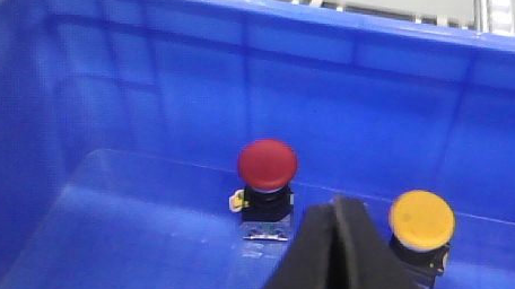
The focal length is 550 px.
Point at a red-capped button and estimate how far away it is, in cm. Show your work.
Location: (265, 161)
Endpoints: (237, 164), (297, 164)
Size in pixels = 297 - 237 = 60 px
Actual size ≈ 3.8 cm
Depth = focal length * actual size / size in pixels = 550 * 3.8 / 60 = 34.8 cm
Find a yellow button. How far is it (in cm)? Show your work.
Location: (421, 218)
Endpoints: (398, 197), (444, 244)
Size in pixels = sqrt((444 - 398)^2 + (244 - 197)^2) = 66 px
Actual size ≈ 3.7 cm
Depth = focal length * actual size / size in pixels = 550 * 3.7 / 66 = 30.8 cm
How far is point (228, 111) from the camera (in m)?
0.390
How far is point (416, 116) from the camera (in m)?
0.364
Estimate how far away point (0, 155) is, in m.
0.340
